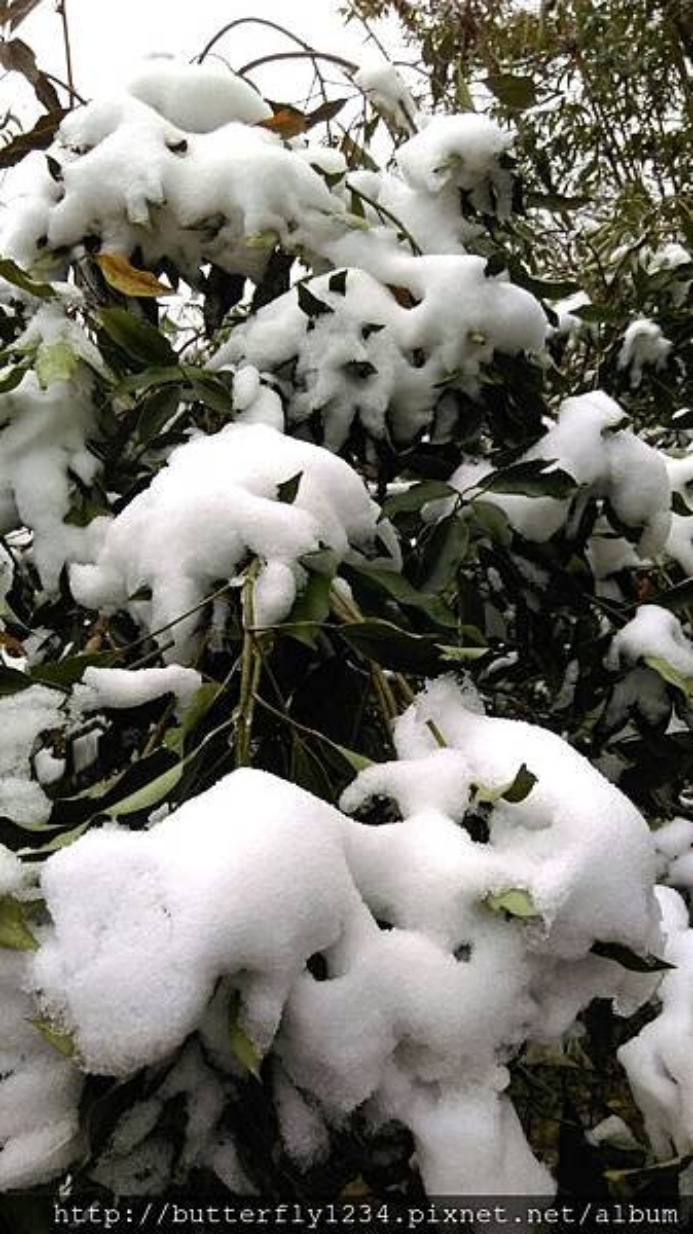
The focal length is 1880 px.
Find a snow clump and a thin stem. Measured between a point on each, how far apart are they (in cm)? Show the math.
Snow clump: pixel (227, 531), depth ~ 164.7 cm
Thin stem: pixel (247, 671), depth ~ 154.3 cm
Offset across the image ~ 12.2 cm
Depth offset = 164.7 - 154.3 = 10.4 cm
Total distance = sqrt(offset across the image**2 + depth offset**2) = sqrt(12.2**2 + 10.4**2) = 16.0 cm
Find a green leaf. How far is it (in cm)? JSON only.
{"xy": [402, 593], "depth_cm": 169.1}
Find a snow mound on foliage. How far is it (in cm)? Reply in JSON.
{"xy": [365, 934], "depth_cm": 143.1}
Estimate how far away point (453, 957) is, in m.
1.447
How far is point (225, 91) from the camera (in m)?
2.267
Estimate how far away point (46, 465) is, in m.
1.982
